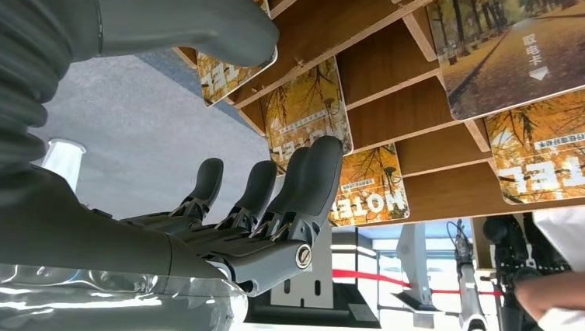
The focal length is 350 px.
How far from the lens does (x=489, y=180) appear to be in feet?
0.589

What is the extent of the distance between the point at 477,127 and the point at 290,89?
0.284 feet

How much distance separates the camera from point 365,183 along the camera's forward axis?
7.65 inches

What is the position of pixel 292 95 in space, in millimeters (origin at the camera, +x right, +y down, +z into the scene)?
(0, -35, 176)

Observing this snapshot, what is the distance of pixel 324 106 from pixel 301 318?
895 mm

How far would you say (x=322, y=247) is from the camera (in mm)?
1038

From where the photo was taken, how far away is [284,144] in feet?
0.592

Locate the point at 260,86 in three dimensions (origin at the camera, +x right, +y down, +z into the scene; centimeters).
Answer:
(-1.5, -3.7, 16.3)

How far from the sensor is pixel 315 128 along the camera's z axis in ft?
0.547

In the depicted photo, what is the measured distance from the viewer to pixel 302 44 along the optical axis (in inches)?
5.96

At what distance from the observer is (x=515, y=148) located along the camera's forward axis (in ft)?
0.468

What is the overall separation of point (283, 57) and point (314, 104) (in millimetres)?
26

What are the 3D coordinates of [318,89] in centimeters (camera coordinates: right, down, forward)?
(1.2, -3.6, 16.5)

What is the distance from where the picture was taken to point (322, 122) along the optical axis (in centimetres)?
16.4

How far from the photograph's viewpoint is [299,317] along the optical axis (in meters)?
0.942
